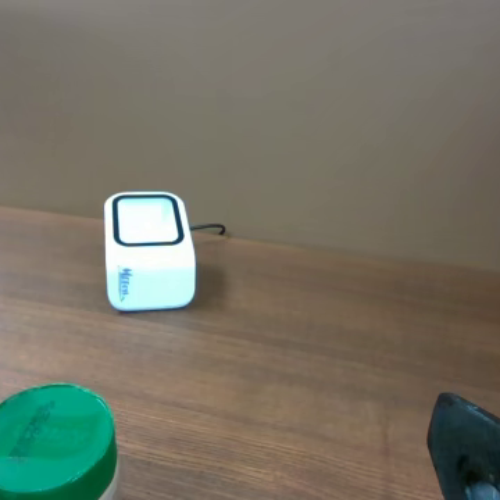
Which way, right or left in the image, would the green lid be shoved if the white scanner were pushed straight into it?
Left.
If objects were handed over in order from the top of the image to the bottom, which of the white scanner or the green lid would be handed over last?
The green lid.
Suppose the frame gets spun around a half turn. Would the green lid then be to the right or left of the white scanner?
Right.
If the photo were rotated 90 degrees clockwise, which would be further left: the white scanner or the green lid?
The green lid.
Suppose a radar at the camera lens pinged once. Would the echo off the green lid arrive before the echo off the white scanner?
Yes.
If depth keying removed only the more distant of the white scanner and the green lid, would the green lid stay in the picture?
Yes.
